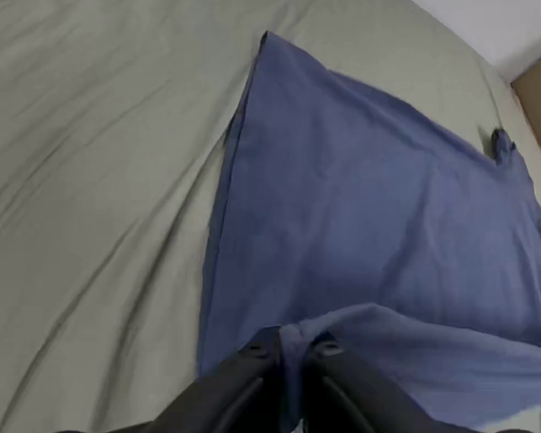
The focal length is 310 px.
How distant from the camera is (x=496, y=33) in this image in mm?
782

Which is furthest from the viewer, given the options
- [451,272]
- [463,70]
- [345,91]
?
[463,70]

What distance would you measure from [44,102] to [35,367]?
19.0cm

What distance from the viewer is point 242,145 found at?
0.250 metres

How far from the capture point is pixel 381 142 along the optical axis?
1.060ft

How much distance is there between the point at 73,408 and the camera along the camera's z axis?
5.30 inches

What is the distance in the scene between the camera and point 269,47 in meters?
0.318

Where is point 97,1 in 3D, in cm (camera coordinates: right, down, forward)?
(-19.8, -23.4, 26.1)

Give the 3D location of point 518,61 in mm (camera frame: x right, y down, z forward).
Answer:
(934, -583, 839)

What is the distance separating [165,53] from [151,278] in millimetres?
210

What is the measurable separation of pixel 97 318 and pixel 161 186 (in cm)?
9.8

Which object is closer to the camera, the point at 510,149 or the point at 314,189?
the point at 314,189

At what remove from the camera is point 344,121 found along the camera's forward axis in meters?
0.311

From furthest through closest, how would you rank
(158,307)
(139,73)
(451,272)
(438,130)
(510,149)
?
(510,149), (438,130), (451,272), (139,73), (158,307)

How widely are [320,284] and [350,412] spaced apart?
0.163 meters

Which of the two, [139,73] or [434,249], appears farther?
[434,249]

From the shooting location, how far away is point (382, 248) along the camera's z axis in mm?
262

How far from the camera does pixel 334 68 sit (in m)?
0.364

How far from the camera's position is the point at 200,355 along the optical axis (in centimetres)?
17.6

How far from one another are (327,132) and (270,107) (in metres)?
0.060

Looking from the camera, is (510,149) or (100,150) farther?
(510,149)

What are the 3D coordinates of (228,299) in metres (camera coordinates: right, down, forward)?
(-0.027, 0.053, 0.196)

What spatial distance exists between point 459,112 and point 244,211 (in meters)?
0.485
